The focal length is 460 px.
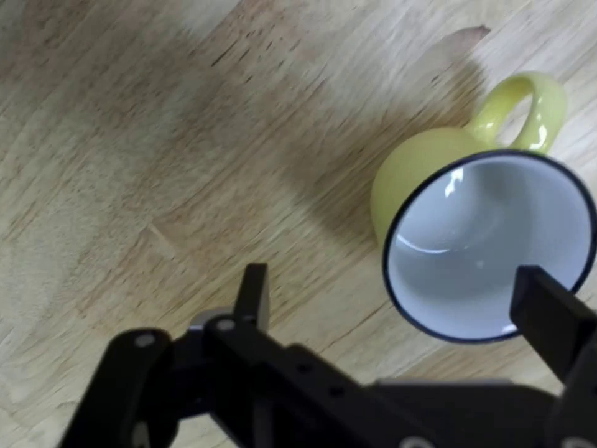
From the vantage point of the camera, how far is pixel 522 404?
0.089 m

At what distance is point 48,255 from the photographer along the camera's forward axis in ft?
0.986

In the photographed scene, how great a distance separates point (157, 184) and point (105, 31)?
0.088 m

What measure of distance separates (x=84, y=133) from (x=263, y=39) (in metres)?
0.119

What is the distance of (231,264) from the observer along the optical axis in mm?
302

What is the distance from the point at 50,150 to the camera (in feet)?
0.902

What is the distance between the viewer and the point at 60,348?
328 millimetres

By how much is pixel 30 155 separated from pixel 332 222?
187 mm

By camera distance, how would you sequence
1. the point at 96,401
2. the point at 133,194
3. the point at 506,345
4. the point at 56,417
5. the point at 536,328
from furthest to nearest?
the point at 56,417, the point at 506,345, the point at 133,194, the point at 536,328, the point at 96,401

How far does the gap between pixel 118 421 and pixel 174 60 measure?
0.216 meters

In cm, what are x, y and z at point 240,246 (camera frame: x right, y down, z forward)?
(-3.8, 1.5, 29.8)

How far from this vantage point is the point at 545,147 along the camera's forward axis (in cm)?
19.9

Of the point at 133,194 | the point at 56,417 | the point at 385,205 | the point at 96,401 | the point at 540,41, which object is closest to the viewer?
the point at 96,401

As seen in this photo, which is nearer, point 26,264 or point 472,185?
point 472,185

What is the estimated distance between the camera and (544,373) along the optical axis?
33.7cm

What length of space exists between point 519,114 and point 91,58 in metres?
0.246

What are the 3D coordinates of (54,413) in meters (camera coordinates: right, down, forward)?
(-0.185, 0.144, 0.350)

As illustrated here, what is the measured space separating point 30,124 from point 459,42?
0.249 metres

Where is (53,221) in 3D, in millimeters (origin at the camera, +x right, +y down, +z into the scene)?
(-155, -1, 292)

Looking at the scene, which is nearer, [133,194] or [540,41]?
[540,41]

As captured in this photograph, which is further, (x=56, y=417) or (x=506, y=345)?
(x=56, y=417)

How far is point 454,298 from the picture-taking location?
0.246 metres

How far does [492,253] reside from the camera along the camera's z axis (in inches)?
10.61
